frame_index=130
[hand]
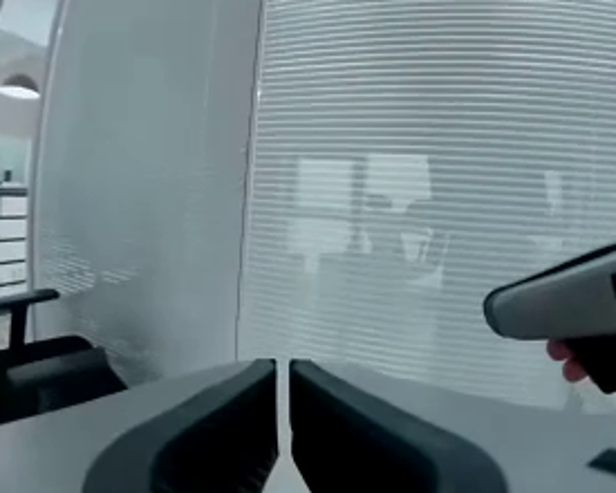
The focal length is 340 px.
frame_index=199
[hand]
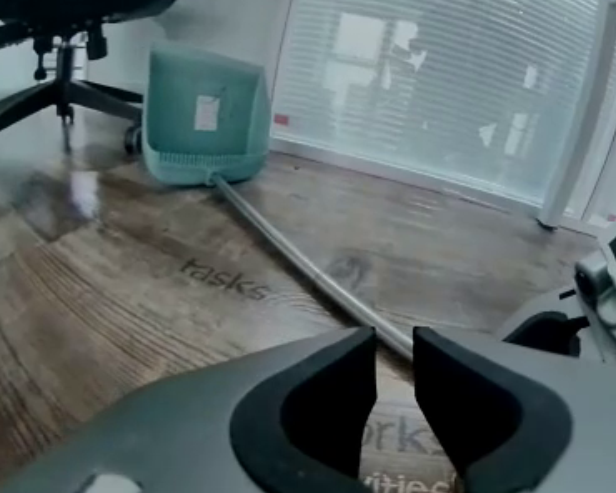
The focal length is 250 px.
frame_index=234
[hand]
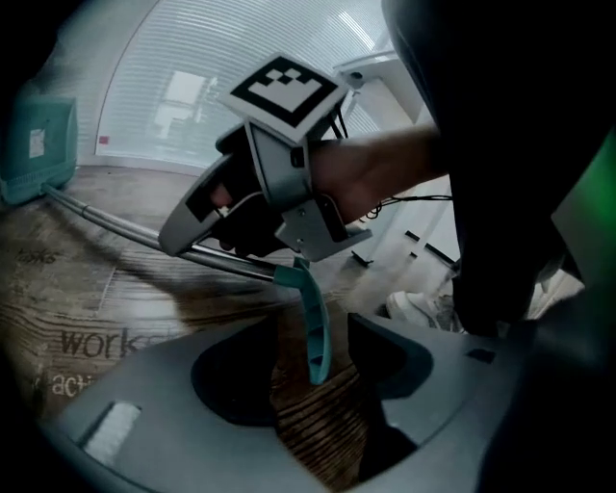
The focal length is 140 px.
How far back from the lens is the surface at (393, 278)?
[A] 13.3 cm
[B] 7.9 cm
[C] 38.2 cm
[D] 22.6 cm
C
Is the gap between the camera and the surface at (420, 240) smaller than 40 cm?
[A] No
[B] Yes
A
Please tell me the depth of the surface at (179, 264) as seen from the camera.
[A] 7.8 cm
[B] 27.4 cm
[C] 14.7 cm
C
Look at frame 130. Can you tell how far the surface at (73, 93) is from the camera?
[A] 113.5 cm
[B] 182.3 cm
A
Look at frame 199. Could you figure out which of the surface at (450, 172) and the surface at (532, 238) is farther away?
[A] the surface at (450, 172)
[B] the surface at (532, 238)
A
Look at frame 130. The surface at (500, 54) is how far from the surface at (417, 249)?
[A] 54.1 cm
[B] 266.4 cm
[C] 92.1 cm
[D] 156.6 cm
A
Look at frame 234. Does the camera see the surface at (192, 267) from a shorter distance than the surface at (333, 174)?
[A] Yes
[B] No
B
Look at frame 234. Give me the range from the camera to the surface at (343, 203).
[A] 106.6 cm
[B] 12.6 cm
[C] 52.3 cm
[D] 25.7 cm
B
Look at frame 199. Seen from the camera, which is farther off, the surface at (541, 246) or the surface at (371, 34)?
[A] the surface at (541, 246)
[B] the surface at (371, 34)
B
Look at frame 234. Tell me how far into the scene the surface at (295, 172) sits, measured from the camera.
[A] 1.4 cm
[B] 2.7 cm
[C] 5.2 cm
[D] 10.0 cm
D
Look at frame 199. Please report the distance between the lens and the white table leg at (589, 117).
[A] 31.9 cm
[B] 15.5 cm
A
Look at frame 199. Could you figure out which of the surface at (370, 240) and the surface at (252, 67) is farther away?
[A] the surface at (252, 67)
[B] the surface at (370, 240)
A
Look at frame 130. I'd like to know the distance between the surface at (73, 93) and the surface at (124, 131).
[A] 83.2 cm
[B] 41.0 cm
B
